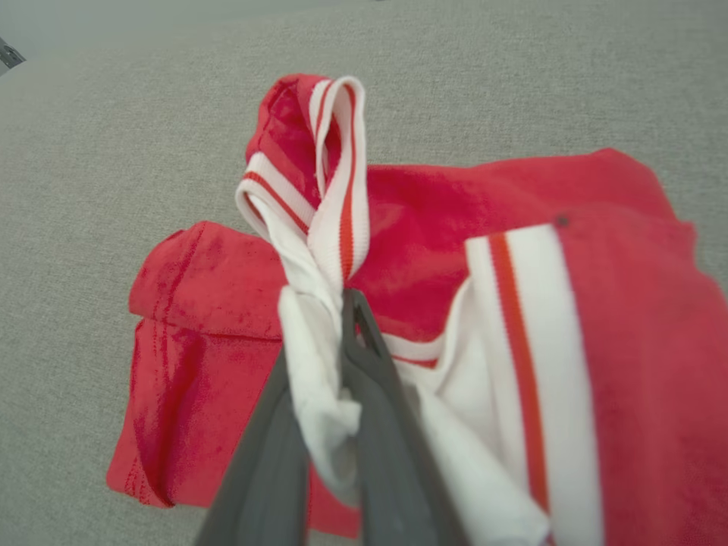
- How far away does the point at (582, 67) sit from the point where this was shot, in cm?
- ~23.4 centimetres.
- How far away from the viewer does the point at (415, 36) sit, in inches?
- ~10.9 inches.
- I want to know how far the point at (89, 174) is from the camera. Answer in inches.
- ~10.6 inches.
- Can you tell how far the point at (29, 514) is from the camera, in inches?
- ~7.3 inches.
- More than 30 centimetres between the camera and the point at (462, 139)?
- No.
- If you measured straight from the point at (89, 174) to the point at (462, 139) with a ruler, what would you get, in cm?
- ~27.6 centimetres.
